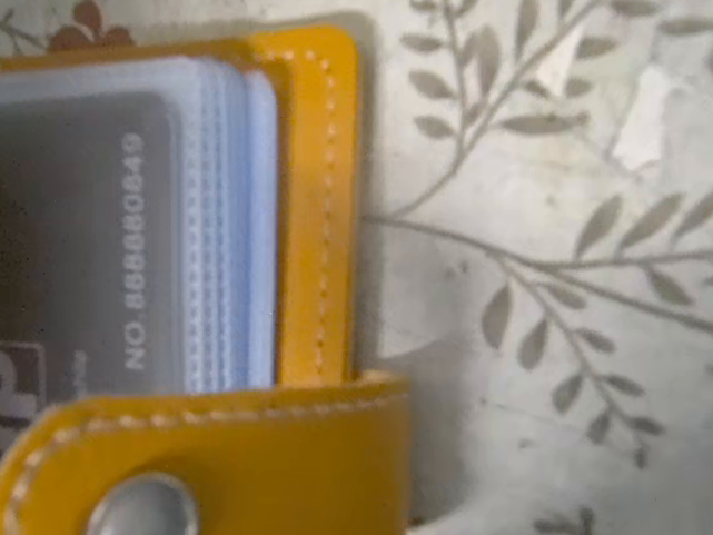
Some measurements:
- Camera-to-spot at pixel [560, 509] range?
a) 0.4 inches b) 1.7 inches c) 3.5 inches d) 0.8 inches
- c
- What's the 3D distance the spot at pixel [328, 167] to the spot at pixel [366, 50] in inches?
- 0.6 inches
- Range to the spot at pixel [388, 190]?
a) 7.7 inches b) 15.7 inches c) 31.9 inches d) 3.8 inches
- d
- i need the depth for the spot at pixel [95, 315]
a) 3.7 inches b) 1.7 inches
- a
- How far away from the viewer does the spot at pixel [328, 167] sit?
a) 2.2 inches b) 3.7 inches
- b
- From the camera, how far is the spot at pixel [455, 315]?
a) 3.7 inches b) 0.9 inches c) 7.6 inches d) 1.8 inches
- a
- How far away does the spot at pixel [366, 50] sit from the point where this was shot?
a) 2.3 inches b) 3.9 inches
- b
